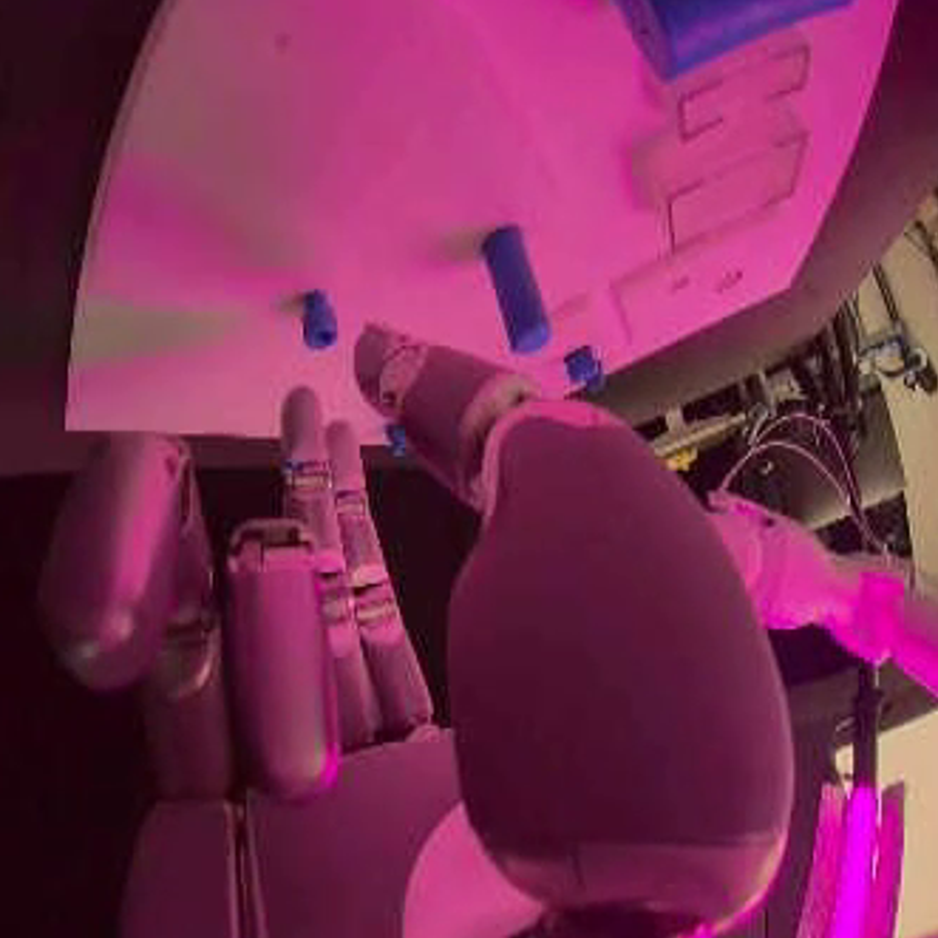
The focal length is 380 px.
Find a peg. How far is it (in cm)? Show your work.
Location: (514, 281)
Edges: (496, 228), (534, 349)
Size in pixels = √((534 − 496)² + (349 − 228)²) = 127 px
Real size ≈ 4.2 cm
Depth = focal length × real size / size in pixels = 380 × 4.2 / 127 = 12.6 cm
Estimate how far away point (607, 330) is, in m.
0.25
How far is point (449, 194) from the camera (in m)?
0.11
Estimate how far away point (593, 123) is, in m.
0.10
